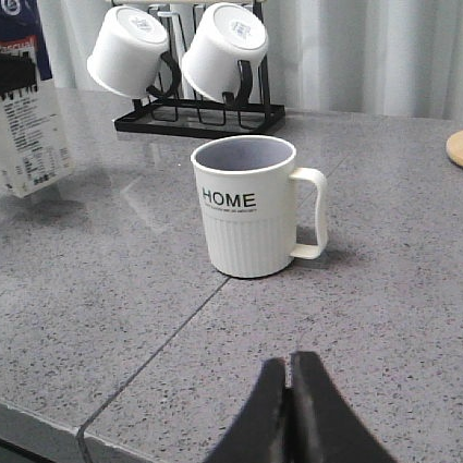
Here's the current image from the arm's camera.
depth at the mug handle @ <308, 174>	41.1 cm
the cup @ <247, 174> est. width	10.0 cm
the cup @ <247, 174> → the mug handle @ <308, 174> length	5.0 cm
